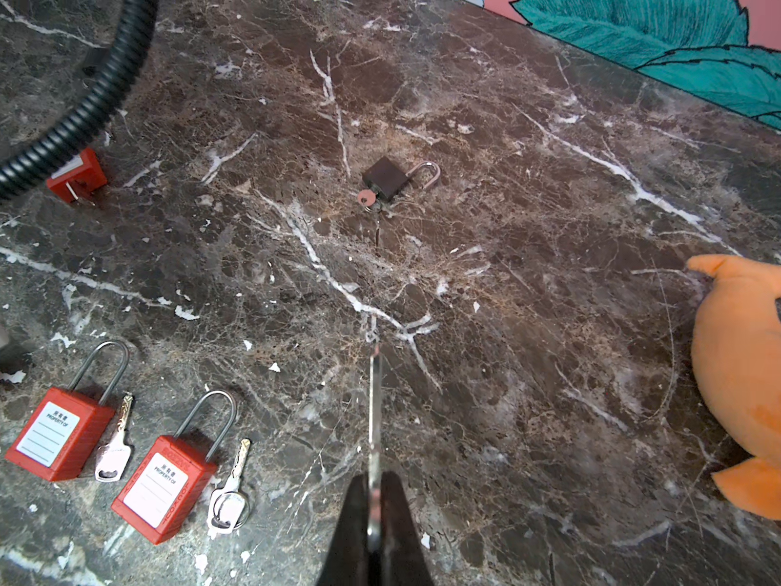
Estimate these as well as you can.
How much is the width of the red plastic padlock @ <57, 440>, in m? 0.044
distance the red plastic padlock @ <57, 440> and the metal key @ <230, 507>
[m] 0.119
